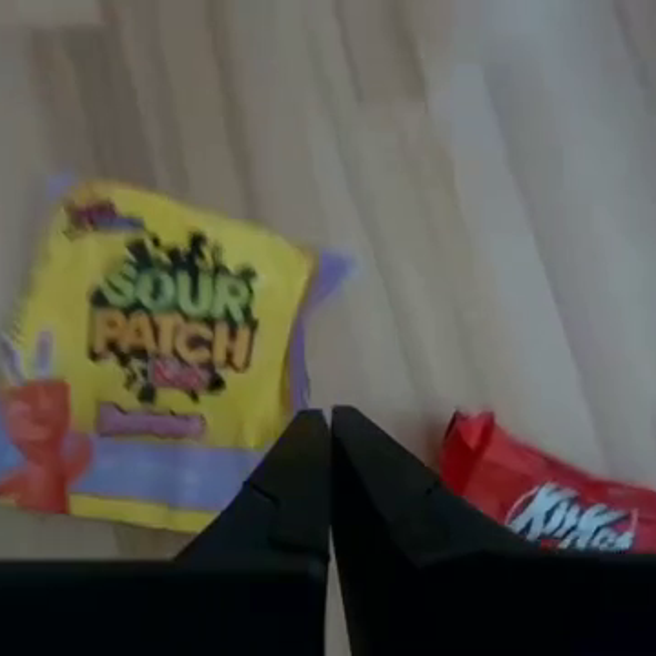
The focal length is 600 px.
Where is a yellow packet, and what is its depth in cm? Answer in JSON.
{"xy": [150, 390], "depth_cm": 13.9}
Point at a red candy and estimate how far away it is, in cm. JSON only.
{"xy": [567, 509], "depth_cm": 15.1}
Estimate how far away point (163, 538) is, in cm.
14.2
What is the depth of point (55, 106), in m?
0.155
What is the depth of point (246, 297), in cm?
14.7
